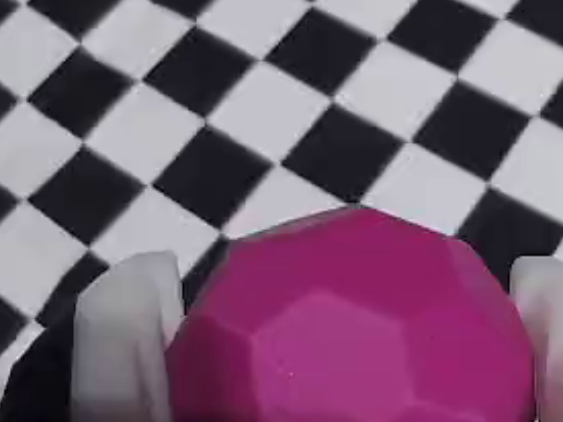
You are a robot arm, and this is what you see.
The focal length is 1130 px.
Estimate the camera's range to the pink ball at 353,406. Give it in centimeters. 9.8 centimetres
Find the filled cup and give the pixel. I'd need a view that shows the filled cup, and this one doesn't.
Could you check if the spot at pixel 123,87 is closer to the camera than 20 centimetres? No
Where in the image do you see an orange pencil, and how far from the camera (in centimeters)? I don't see the orange pencil anywhere in the frame.
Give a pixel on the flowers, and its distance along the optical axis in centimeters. I'd need a view that shows the flowers, and this one doesn't.
